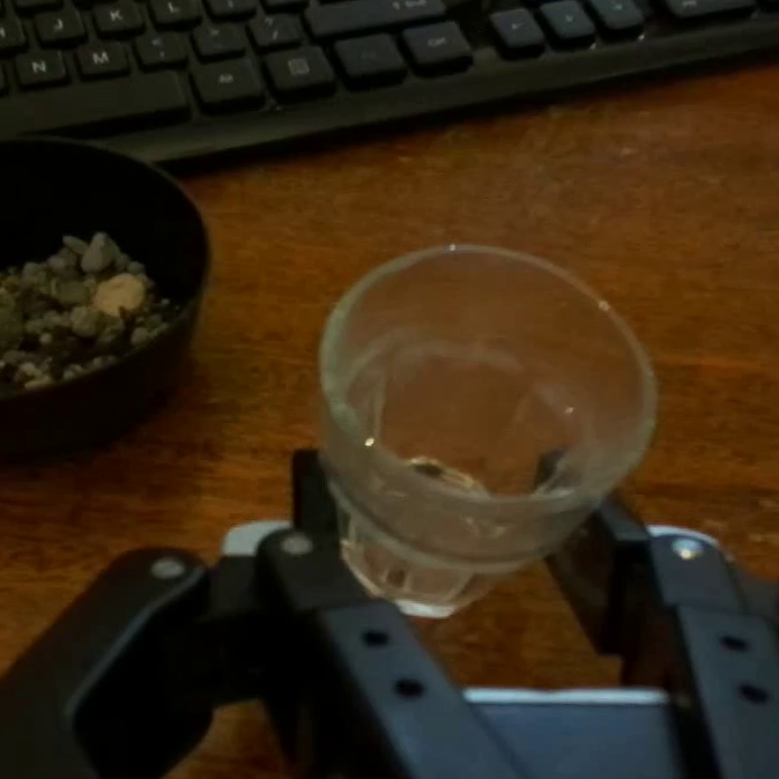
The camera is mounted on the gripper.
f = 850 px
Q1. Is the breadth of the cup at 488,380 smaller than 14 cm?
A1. yes

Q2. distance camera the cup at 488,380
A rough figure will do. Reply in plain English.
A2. 17 cm, roughly.

